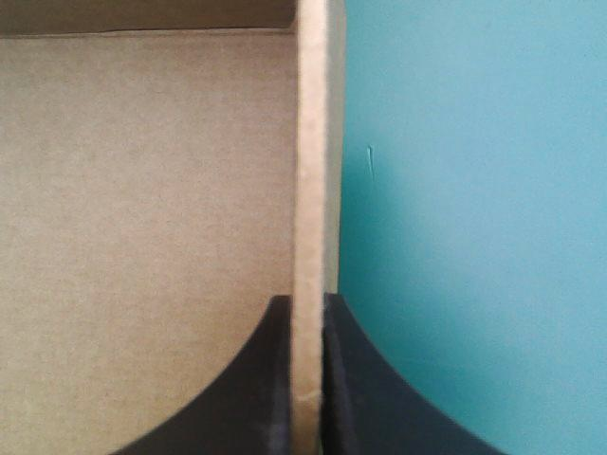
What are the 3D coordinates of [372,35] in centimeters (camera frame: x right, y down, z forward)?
(4.1, -10.0, 27.7)

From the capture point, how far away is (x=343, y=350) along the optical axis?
90 mm

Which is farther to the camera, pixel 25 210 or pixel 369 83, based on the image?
pixel 369 83

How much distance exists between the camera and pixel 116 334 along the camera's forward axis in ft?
0.636

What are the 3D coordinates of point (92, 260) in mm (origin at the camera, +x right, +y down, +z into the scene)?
(-87, 23, 196)

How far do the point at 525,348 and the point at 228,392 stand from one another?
0.621ft

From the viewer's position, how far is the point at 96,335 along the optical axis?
19.5cm

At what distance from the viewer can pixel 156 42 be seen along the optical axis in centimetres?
19.4

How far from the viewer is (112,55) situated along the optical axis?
0.195 metres

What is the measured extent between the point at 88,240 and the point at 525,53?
0.234 meters

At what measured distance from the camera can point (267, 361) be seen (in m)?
0.086

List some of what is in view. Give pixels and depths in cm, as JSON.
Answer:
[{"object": "box", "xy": [153, 190], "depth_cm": 19.3}]

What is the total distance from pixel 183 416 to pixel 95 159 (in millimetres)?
153

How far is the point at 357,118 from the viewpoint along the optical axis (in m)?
0.268

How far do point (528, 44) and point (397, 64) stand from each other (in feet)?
0.223

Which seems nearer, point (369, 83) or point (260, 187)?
point (260, 187)

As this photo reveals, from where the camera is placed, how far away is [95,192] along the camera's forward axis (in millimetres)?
196
